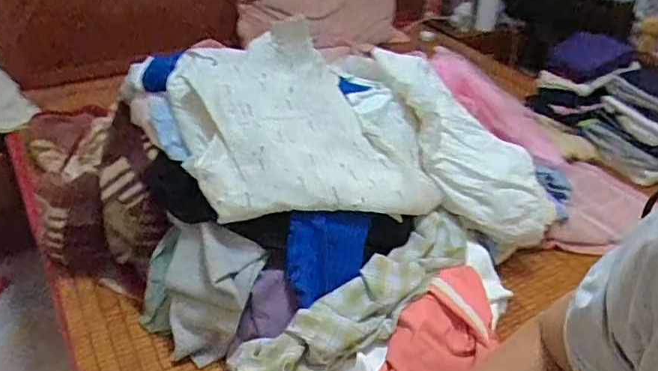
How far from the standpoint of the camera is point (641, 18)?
2.157 m

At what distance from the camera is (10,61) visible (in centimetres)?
206.5

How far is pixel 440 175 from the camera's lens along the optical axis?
1185mm

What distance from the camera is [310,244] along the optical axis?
103.3cm

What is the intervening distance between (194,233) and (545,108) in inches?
47.52

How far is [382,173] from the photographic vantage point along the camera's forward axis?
3.636ft

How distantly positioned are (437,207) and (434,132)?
0.174 metres

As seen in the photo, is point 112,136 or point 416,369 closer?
point 416,369

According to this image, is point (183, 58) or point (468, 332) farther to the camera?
point (183, 58)

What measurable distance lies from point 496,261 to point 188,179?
693 mm

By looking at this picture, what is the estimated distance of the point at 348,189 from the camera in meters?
1.057

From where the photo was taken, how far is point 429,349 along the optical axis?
1001mm

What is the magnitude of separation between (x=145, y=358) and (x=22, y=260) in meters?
1.091

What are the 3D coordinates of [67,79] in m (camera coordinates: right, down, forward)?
(-0.970, -0.394, 2.094)

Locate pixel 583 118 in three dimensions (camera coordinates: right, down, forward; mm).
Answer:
(781, -205, 1720)

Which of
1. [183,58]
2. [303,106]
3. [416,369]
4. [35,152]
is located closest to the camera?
[416,369]

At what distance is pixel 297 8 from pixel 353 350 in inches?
63.77

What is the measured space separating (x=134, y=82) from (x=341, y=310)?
2.035ft

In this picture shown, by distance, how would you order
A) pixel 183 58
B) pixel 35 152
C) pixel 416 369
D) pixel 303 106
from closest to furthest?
pixel 416 369
pixel 303 106
pixel 183 58
pixel 35 152

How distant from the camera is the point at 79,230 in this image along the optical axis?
1.201 m

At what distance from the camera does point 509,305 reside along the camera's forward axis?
3.810ft

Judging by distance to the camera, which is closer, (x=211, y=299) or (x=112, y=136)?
(x=211, y=299)

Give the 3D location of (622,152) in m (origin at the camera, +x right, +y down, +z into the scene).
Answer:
(0.871, -0.098, 1.663)
